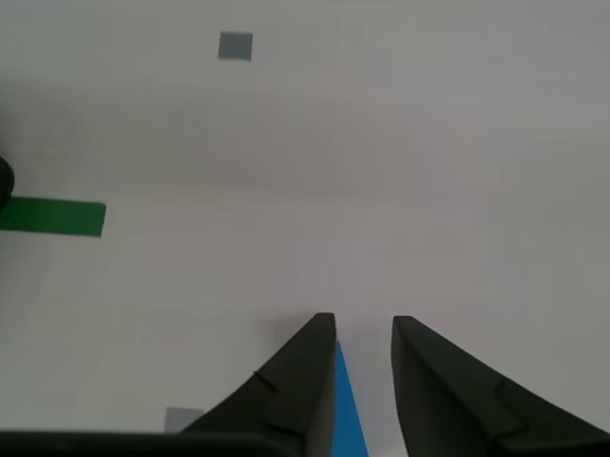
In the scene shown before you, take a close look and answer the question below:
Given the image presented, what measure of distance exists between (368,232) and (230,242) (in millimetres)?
98

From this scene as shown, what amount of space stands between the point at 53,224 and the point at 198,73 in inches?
6.06

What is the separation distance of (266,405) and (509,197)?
1.103 ft

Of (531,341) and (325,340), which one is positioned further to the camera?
(531,341)

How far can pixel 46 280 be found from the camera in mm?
335

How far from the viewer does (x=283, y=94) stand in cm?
37.3

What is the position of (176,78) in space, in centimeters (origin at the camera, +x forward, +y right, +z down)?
(37.5, -9.8, -11.5)

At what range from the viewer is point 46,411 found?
1.029ft

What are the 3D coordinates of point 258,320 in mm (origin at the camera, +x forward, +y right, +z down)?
(332, -32, 63)

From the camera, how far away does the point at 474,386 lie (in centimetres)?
6.8

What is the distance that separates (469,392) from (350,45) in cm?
36.0

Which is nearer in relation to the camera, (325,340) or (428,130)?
(325,340)

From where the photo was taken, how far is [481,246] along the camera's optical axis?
0.347 metres

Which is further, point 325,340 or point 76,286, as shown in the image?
point 76,286

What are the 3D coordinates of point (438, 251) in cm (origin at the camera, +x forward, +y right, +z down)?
(34.5, 9.6, 1.7)

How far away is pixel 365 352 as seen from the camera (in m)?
0.328

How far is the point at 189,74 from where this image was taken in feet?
1.235

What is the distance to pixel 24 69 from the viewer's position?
376mm

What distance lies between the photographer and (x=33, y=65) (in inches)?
14.83

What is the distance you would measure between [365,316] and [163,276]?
0.143 meters

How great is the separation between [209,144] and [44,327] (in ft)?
0.559
